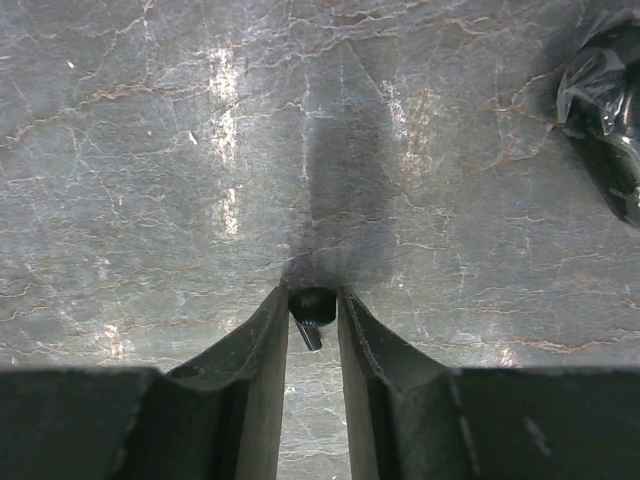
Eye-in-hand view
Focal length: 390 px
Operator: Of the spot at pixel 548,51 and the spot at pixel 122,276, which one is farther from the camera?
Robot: The spot at pixel 122,276.
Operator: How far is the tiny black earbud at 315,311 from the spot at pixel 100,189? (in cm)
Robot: 9 cm.
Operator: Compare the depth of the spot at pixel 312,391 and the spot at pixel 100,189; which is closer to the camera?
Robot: The spot at pixel 100,189.
